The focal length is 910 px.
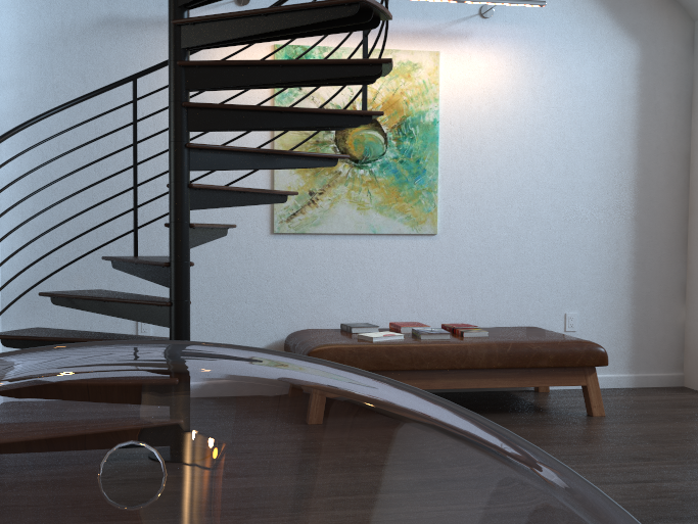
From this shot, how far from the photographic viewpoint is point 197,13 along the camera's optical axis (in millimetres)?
5696

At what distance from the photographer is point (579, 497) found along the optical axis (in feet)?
1.59

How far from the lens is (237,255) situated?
5800 millimetres

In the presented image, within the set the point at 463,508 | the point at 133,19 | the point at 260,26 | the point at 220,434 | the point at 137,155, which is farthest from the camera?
the point at 133,19

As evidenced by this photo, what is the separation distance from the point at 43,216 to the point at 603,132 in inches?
147

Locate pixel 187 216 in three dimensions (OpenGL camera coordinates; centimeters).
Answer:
(-76, 22, -425)

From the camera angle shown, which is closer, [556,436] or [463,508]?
[463,508]

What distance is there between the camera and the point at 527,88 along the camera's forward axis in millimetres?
6140

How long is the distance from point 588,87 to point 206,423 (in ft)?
19.9

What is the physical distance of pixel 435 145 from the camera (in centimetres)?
602

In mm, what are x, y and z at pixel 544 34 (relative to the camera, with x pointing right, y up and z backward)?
(1306, 1525, -6149)

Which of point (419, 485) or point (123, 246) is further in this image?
point (123, 246)

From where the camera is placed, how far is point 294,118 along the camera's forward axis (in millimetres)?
4403

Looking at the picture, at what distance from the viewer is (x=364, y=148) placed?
593 cm

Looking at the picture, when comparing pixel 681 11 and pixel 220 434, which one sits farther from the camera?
pixel 681 11

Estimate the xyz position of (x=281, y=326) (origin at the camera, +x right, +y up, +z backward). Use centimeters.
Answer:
(-44, -42, -587)

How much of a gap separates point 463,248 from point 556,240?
66 centimetres

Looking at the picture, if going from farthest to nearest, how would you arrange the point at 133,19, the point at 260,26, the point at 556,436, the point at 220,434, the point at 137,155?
1. the point at 133,19
2. the point at 137,155
3. the point at 556,436
4. the point at 260,26
5. the point at 220,434

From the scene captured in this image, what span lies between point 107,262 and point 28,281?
495mm

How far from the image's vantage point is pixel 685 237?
641cm

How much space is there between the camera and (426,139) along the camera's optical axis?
6.01 metres

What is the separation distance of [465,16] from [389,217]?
4.63 feet

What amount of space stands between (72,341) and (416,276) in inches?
97.5
